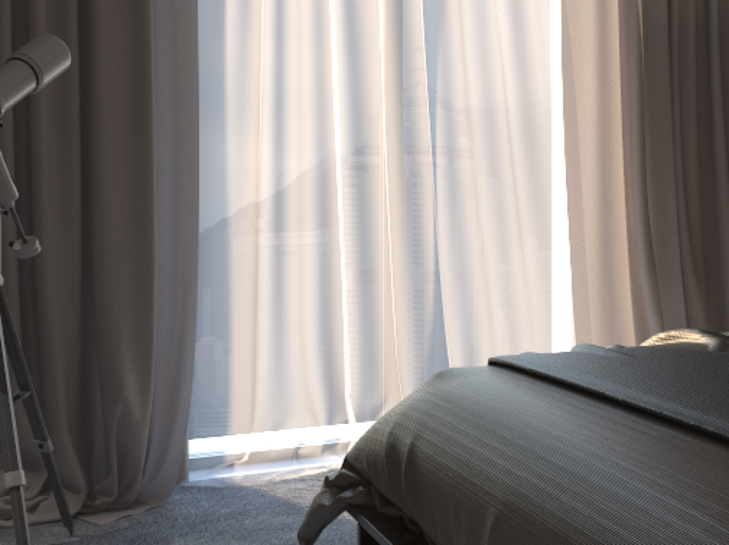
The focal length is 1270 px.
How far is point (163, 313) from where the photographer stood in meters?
4.09

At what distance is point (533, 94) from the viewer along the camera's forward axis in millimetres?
4730

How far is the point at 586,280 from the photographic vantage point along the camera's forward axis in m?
4.87

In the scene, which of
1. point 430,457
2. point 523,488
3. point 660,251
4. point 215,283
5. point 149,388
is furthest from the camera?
point 660,251

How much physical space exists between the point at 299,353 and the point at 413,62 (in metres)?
1.10

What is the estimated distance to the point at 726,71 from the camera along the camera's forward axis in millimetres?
5057

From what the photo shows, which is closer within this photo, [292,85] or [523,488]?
[523,488]

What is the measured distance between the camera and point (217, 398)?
4.30 meters

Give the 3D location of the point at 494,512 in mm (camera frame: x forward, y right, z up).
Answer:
(2197, 222, -408)

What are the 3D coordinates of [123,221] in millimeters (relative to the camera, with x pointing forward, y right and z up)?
(3967, -741, 161)

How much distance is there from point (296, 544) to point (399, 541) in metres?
0.98

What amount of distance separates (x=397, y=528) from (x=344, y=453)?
5.60 feet

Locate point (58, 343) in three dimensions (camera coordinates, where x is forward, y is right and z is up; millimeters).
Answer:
(3875, -909, -208)

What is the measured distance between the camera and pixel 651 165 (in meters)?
4.91

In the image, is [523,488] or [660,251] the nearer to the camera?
[523,488]

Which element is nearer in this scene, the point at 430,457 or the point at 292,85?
the point at 430,457

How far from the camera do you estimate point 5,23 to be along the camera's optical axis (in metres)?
3.81

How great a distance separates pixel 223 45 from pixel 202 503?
1483 millimetres

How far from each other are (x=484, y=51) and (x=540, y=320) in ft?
3.45

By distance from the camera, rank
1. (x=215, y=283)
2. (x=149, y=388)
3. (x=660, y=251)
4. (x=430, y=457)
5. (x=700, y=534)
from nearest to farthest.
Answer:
(x=700, y=534) < (x=430, y=457) < (x=149, y=388) < (x=215, y=283) < (x=660, y=251)

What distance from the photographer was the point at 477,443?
7.92 ft

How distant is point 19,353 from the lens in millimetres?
3430

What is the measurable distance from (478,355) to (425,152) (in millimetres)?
783
